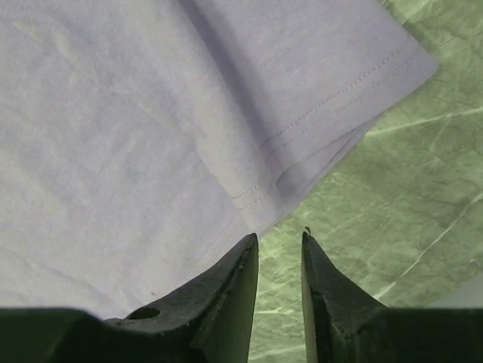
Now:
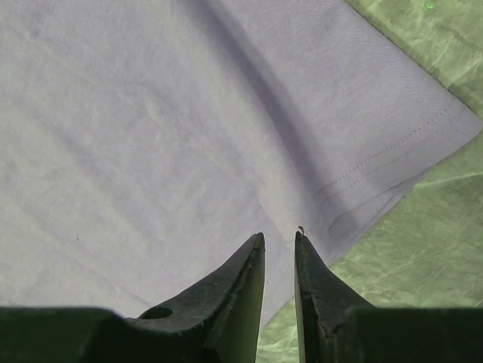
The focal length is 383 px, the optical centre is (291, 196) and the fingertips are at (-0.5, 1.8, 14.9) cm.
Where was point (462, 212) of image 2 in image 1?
[411, 161]
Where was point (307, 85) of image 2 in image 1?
[252, 18]
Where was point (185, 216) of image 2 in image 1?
[112, 176]
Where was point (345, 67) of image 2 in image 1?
out of view
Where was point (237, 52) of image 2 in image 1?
out of view
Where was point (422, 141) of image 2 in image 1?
[376, 84]
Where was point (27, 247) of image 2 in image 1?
out of view
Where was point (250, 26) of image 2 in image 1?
out of view
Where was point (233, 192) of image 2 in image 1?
[168, 146]
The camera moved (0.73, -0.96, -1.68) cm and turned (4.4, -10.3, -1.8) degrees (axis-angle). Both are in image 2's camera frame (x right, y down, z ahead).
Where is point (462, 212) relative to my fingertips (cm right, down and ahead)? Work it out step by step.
Same point in image 1: (411, 161)
Lens distortion: small
Corrected for the turn = (411, 161) rotated by (-4.4, 10.3, 1.8) degrees = (492, 194)
Shift in x = 492 − 462 = 30 px
Pixels from centre = 492 − 291 = 201 px
Depth = (focal length × move right − pixels from centre × move ahead) ÷ shift = (383 × 0.73 − 201 × (-1.68)) ÷ 30 = (279.59 − (-337.68)) ÷ 30 = 617.27 ÷ 30 = 20.6 cm
Right of the camera = (x − centre x) × depth ÷ focal length = (462 − 291) × 20.6 ÷ 383 = 9.2 cm
Down from the camera = (y − centre y) × depth ÷ focal length = (212 − 196) × 20.6 ÷ 383 = 0.9 cm
From the fingertips = (right, down, depth) − fingertips = (9.2, 0.9, 20.6) − (-0.5, 1.8, 14.9) = (9.7, -0.9, 5.7) cm
Would closing now pinch that exact spot? no
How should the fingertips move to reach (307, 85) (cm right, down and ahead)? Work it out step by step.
Same point in image 1: (252, 18)
Lens distortion: small
Corrected for the turn = (252, 18) rotated by (-4.4, 10.3, 1.8) degrees = (326, 53)
Shift in y = 53 − 85 = -32 px
Pixels from centre = 53 − 196 = -143 px
Depth = (focal length × move down − pixels from centre × move ahead) ÷ shift = (383 × (-0.96) − (-143) × (-1.68)) ÷ (-32) = (-367.68 − 240.24) ÷ (-32) = -607.92 ÷ (-32) = 19.0 cm
Right of the camera = (x − centre x) × depth ÷ focal length = (307 − 291) × 19.0 ÷ 383 = 0.8 cm
Down from the camera = (y − centre y) × depth ÷ focal length = (85 − 196) × 19.0 ÷ 383 = -5.5 cm
From the fingertips = (right, down, depth) − fingertips = (0.8, -5.5, 19.0) − (-0.5, 1.8, 14.9) = (1.3, -7.3, 4.1) cm
Would closing now pinch that exact spot? no
